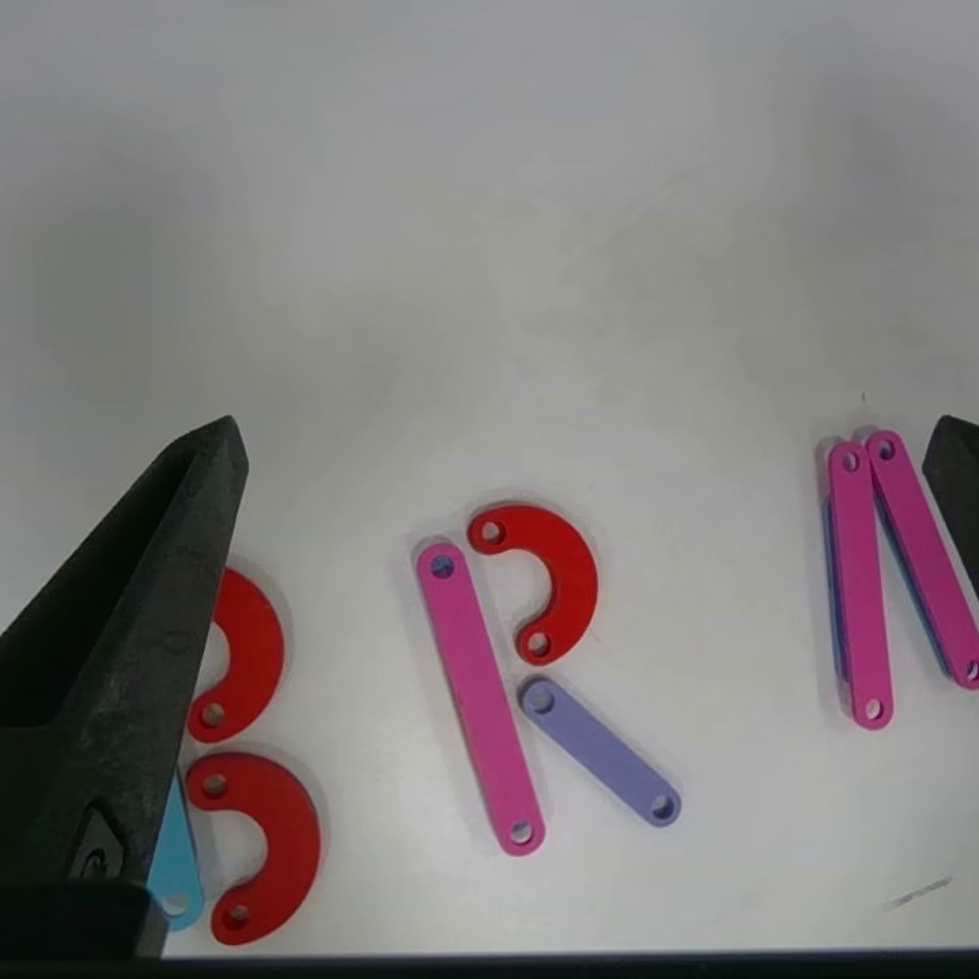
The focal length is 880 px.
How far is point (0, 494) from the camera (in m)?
0.330
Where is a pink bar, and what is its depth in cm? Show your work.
Pixel: (452, 600)
Opposite edges: (435, 545), (526, 854)
Apparent size = sqrt((526 - 435)**2 + (854 - 545)**2) = 322 px
True size ~ 13.2 cm
Distance from the camera = focal length * true size / apparent size = 880 * 13.2 / 322 = 36.1 cm
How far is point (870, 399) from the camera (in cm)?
41.6
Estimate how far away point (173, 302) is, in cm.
34.8
